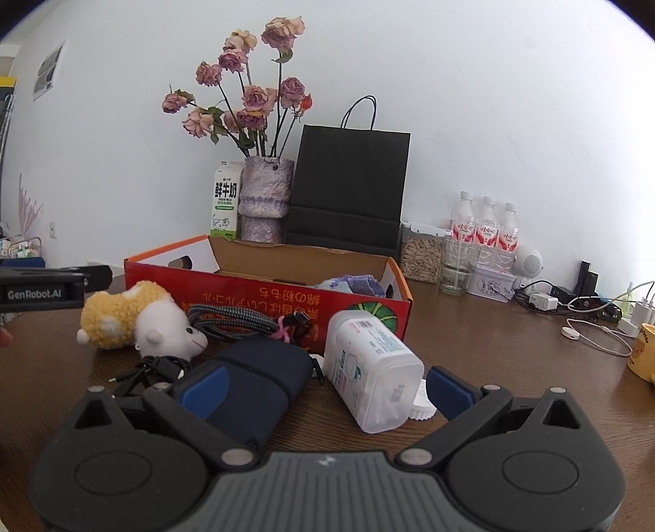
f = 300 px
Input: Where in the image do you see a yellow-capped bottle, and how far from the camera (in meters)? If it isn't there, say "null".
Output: null
Input: Can you see a dark blue pouch? (yes/no)
Output: Yes.
Input: Does the brown worktop at (x=491, y=335) appear closer to the camera than pixel (x=241, y=253) in this picture? (yes/no)
If it isn't there, say "null".
Output: Yes.
